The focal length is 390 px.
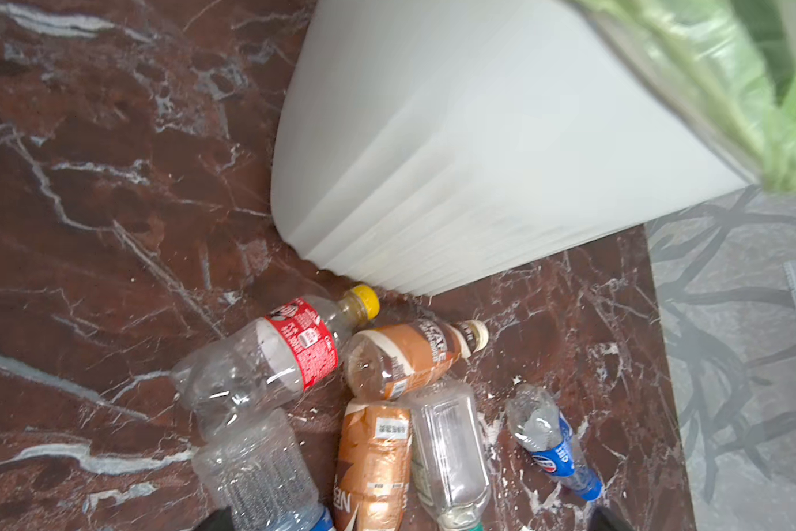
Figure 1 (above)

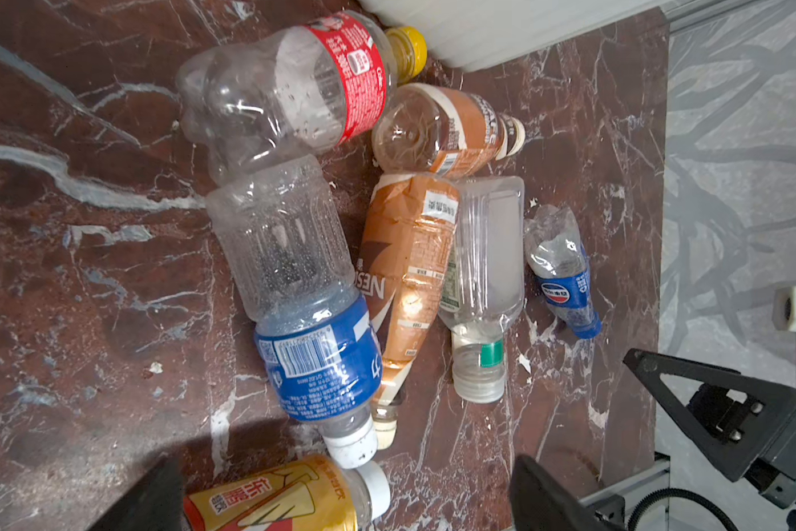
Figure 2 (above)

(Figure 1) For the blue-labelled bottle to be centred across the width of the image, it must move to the left.
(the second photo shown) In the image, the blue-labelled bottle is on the left.
